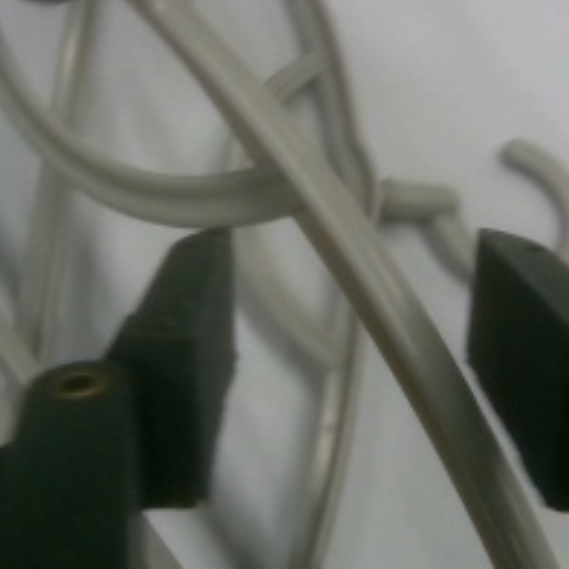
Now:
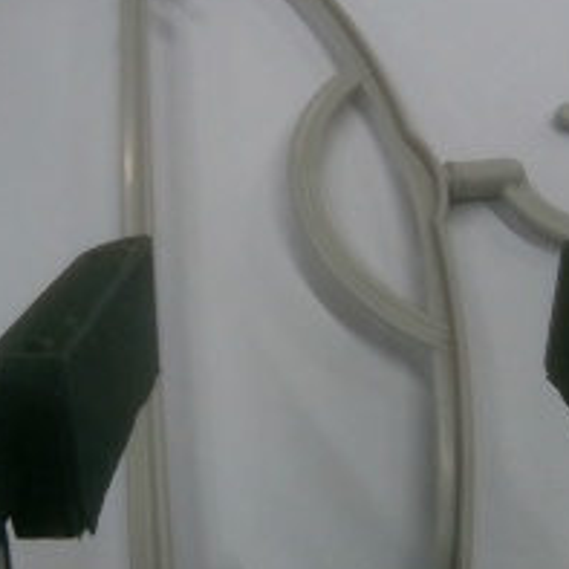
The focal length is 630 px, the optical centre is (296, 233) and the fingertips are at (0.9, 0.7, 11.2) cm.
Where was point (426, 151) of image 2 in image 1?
[368, 161]
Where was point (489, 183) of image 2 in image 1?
[423, 207]
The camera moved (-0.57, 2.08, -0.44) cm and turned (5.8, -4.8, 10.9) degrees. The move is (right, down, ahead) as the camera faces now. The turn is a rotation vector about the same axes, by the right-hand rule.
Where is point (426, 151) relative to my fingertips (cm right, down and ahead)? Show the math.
In image 1: (368, 161)
Lens distortion: small
Corrected for the turn = (368, 161) rotated by (-5.8, 4.8, -10.9) degrees = (412, 207)
Shift in y = 207 - 151 = 56 px
Pixels from centre = 207 - 233 = -26 px
Depth = (focal length * move down - pixels from centre * move ahead) / shift = (630 * 2.08 - (-26) * (-0.44)) / 56 = (1310.4 - 11.44) / 56 = 1298.96 / 56 = 23.2 cm
Right of the camera = (x - centre x) * depth / focal length = (426 - 296) * 23.2 / 630 = 4.8 cm
Down from the camera = (y - centre y) * depth / focal length = (151 - 233) * 23.2 / 630 = -3.0 cm
Offset = (right, down, depth) - fingertips = (4.8, -3.0, 23.2) - (0.9, 0.7, 11.2) = (3.9, -3.7, 12.0) cm
If I closed now, would that point be between the fingertips? no
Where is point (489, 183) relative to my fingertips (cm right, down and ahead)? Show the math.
In image 1: (423, 207)
Lens distortion: small
Corrected for the turn = (423, 207) rotated by (-5.8, 4.8, -10.9) degrees = (477, 241)
Shift in y = 241 - 183 = 58 px
Pixels from centre = 241 - 233 = 8 px
Depth = (focal length * move down - pixels from centre * move ahead) / shift = (630 * 2.08 - 8 * (-0.44)) / 58 = (1310.4 - (-3.52)) / 58 = 1313.92 / 58 = 22.7 cm
Right of the camera = (x - centre x) * depth / focal length = (489 - 296) * 22.7 / 630 = 7.0 cm
Down from the camera = (y - centre y) * depth / focal length = (183 - 233) * 22.7 / 630 = -1.8 cm
Offset = (right, down, depth) - fingertips = (7.0, -1.8, 22.7) - (0.9, 0.7, 11.2) = (6.1, -2.5, 11.5) cm
If I closed now, would that point be between the fingertips? no
